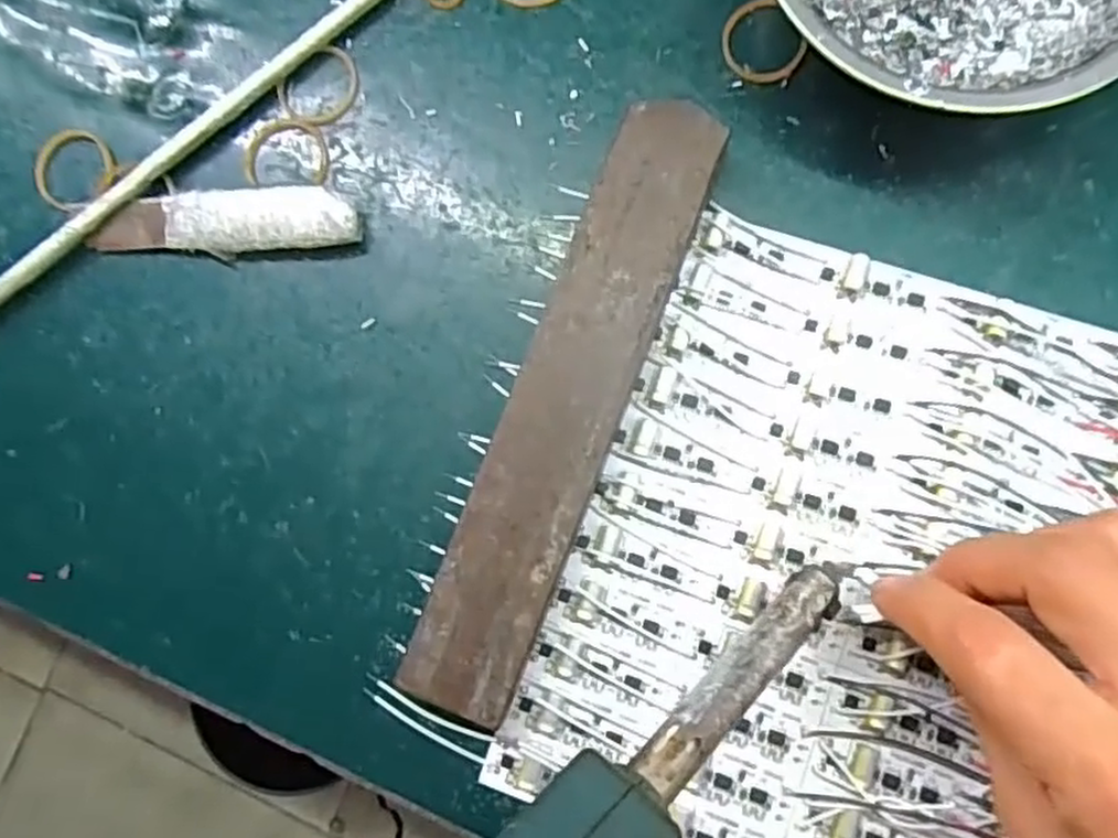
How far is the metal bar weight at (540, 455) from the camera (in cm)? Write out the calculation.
Edges: (691, 100), (442, 712)
Real size ≈ 20.9 cm
Size in the image = √((691 - 442)² + (712 - 100)²) = 661 px
Focal length ≈ 810 px
Distance from the camera = focal length × real size / size in the image = 810 × 20.9 / 661 = 25.6 cm
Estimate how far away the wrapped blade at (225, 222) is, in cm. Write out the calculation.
Edges: (86, 242), (361, 226)
Real size ≈ 9.4 cm
Size in the image = √((361 - 86)² + (242 - 226)²) = 275 px
Distance from the camera = focal length × real size / size in the image = 810 × 9.4 / 275 = 27.7 cm
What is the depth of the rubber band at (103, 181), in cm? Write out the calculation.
Edges: (38, 194), (106, 142)
Real size ≈ 3.0 cm
Size in the image = √((106 - 38)² + (194 - 142)²) = 86 px
Distance from the camera = focal length × real size / size in the image = 810 × 3.0 / 86 = 28.3 cm
